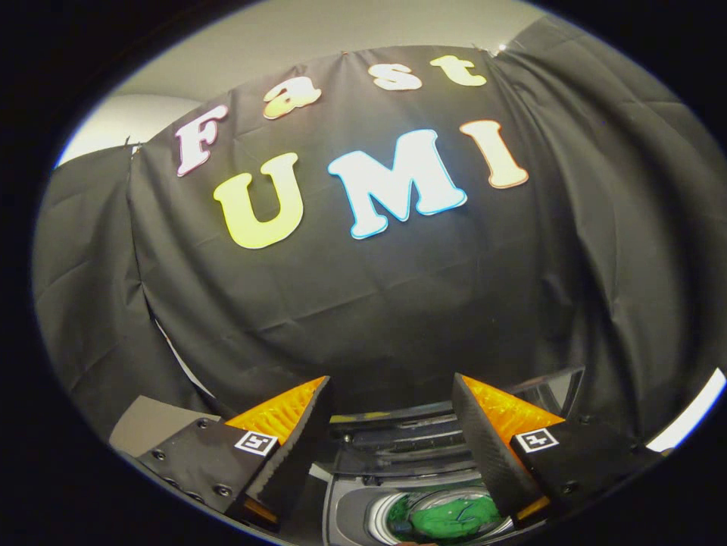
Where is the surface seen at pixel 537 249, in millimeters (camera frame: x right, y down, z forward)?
(597, -101, 707)

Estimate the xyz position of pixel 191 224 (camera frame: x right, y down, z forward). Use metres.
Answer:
(-0.647, -0.212, 0.742)

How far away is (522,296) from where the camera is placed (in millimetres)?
728

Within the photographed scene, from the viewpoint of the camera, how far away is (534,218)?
2.266ft

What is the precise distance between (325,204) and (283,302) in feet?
1.252

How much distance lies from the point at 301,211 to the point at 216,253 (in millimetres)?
348

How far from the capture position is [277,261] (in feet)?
2.518

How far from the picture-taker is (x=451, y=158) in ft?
2.217

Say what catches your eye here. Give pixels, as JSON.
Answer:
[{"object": "raised lid", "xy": [410, 437]}, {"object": "green garment", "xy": [447, 519]}, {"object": "washing machine", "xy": [349, 493]}]

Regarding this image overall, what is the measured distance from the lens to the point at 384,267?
738 mm

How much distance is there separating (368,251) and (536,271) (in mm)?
591

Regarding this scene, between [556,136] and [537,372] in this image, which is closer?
[556,136]

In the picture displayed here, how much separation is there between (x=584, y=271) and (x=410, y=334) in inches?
25.69

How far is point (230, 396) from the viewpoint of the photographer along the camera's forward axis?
830 mm

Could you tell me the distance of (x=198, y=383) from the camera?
800mm

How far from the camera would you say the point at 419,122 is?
669mm
